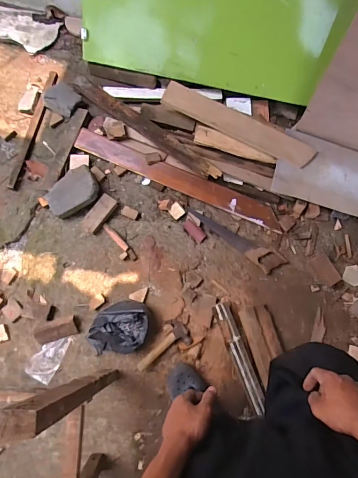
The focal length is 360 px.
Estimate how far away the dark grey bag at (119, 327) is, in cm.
128.1
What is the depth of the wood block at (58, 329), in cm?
129.1
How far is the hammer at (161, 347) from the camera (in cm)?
129.6
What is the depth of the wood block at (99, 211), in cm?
141.4
